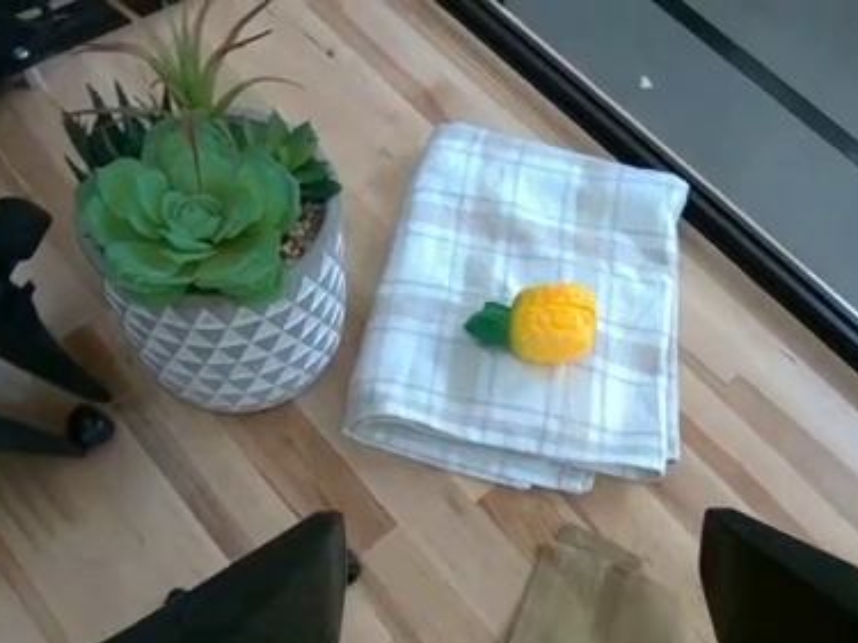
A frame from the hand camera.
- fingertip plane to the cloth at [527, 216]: 44.0 cm
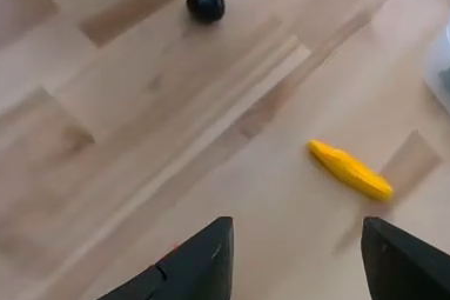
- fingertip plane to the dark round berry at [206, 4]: 16.7 cm
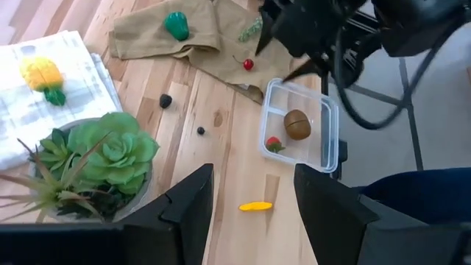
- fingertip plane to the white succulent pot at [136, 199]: 14.6 cm
